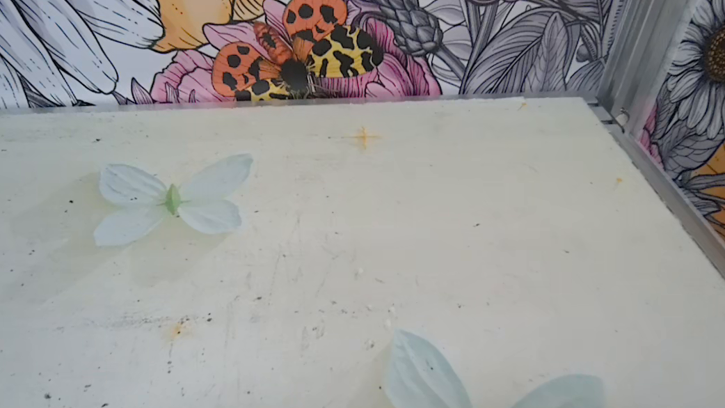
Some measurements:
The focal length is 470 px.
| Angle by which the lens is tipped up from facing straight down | 51 deg |
